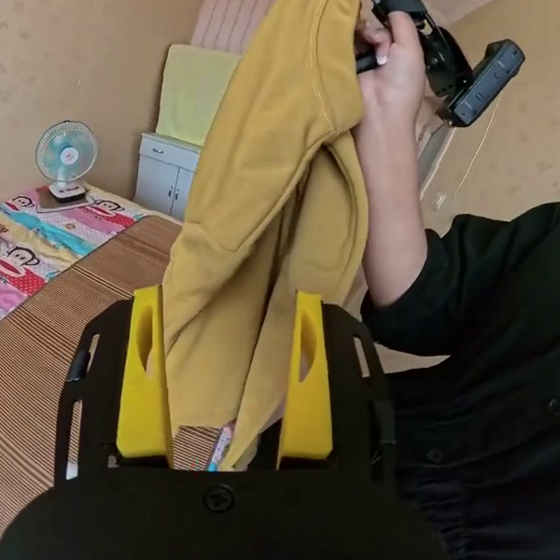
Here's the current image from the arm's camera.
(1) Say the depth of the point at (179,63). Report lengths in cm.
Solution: 160.9 cm
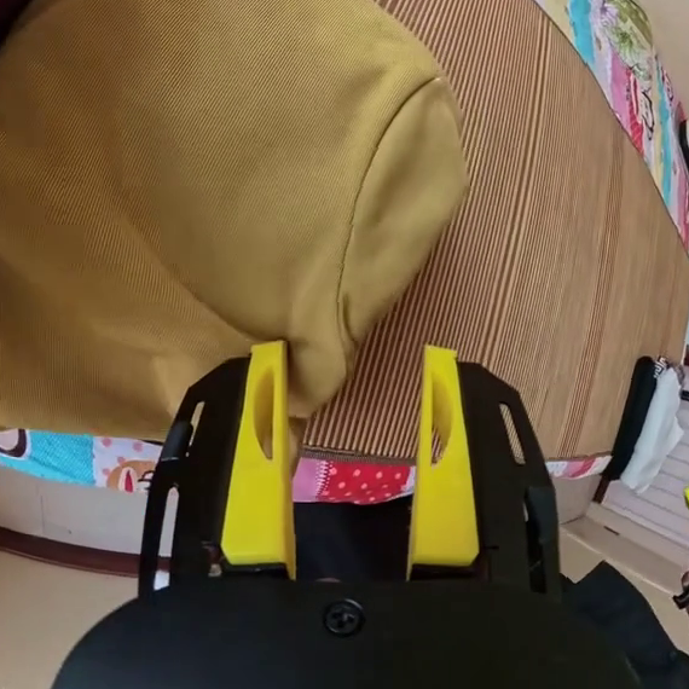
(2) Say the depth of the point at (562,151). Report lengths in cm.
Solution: 37.7 cm
